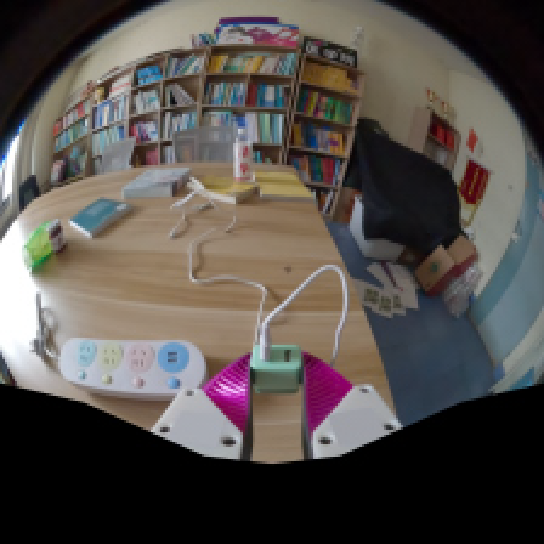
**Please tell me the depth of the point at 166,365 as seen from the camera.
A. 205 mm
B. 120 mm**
A

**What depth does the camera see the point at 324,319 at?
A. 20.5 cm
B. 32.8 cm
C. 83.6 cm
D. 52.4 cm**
B

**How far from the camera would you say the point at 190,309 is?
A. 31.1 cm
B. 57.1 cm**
A

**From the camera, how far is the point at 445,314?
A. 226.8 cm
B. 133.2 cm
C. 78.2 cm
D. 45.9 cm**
B

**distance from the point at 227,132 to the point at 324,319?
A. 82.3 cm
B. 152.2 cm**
B

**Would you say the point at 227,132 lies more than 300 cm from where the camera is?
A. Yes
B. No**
B

